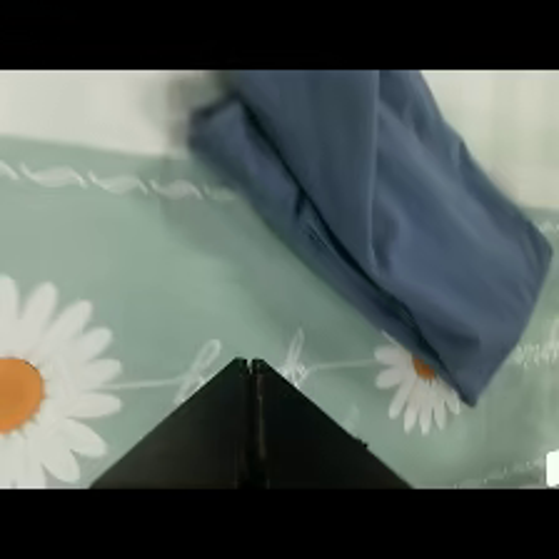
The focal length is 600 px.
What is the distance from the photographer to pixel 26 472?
301mm

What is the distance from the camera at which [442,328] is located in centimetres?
44.8

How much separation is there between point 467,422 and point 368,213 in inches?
8.60

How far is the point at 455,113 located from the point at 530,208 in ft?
0.409

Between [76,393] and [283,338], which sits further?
[283,338]

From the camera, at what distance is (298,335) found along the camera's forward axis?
399 millimetres

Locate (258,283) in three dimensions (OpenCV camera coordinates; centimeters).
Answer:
(-0.1, -0.4, 38.3)

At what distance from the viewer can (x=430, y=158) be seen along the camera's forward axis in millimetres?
451

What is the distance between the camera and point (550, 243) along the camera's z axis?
0.562 meters

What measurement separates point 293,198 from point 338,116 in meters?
0.059

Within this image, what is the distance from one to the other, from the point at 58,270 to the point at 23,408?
0.072m

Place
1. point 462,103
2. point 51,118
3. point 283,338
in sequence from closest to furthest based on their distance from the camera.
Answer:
point 51,118
point 283,338
point 462,103

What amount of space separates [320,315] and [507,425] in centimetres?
23.2

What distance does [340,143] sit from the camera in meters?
0.367

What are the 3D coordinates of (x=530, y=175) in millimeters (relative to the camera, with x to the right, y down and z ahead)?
(248, -104, 552)

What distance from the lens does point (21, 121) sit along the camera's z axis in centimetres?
30.7

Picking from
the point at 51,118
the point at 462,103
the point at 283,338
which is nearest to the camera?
the point at 51,118

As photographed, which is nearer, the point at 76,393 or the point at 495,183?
the point at 76,393

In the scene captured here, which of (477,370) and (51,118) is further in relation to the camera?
(477,370)

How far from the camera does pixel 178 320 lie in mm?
351

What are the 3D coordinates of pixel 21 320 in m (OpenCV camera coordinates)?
(-0.121, 0.016, 0.302)

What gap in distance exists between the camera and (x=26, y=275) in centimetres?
30.5

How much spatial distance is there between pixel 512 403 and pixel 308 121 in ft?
1.069
